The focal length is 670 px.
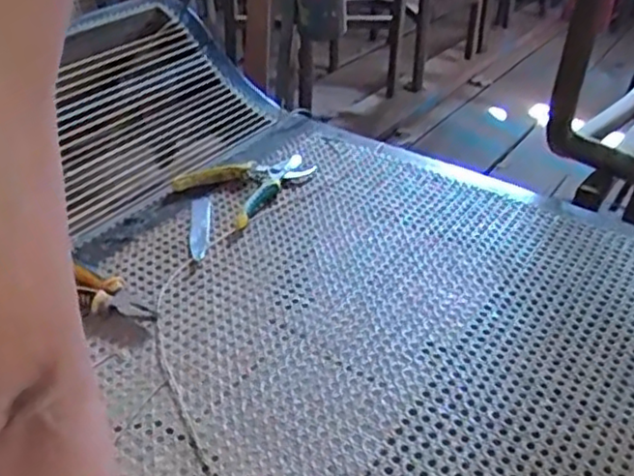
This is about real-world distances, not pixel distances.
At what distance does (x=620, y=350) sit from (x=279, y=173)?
0.48 m

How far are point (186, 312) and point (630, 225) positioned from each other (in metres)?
0.57

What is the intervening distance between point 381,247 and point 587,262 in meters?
0.25

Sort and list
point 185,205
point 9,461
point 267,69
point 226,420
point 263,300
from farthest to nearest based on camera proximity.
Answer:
point 267,69 → point 185,205 → point 263,300 → point 226,420 → point 9,461

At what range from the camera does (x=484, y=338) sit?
2.297 ft

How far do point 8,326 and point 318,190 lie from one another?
678mm

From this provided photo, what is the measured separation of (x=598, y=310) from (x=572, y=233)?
0.518 ft

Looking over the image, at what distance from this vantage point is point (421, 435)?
23.21 inches

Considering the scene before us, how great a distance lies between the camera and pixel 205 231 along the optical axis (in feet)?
2.73

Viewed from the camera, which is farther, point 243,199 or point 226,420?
point 243,199

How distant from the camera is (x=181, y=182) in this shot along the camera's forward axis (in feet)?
3.02

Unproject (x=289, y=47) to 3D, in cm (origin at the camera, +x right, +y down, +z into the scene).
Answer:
(-9.9, -68.5, 243.1)

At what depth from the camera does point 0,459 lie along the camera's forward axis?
12.94 inches

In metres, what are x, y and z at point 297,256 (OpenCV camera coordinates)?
(-0.024, 0.023, 0.814)

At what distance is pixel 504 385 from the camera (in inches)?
25.37

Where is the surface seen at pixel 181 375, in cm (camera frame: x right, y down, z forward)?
(-12.9, 13.1, 64.1)

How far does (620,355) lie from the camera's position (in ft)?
2.25

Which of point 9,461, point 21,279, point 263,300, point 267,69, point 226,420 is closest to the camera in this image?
point 21,279

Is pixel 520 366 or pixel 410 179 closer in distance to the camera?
pixel 520 366

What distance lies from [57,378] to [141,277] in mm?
442

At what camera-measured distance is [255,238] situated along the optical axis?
2.757 feet

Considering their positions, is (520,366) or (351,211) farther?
(351,211)

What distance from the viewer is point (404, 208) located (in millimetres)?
912
